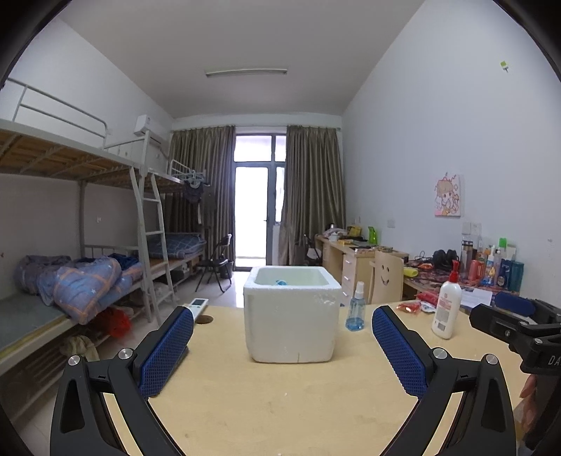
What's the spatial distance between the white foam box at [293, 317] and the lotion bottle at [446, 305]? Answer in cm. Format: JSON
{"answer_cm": 38.7}

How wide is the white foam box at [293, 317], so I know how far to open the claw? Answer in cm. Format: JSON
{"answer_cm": 17.0}

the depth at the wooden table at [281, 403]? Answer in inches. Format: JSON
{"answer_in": 10.5}

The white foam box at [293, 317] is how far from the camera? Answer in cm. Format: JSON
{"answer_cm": 36.1}

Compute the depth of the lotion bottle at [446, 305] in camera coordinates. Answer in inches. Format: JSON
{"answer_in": 15.8}

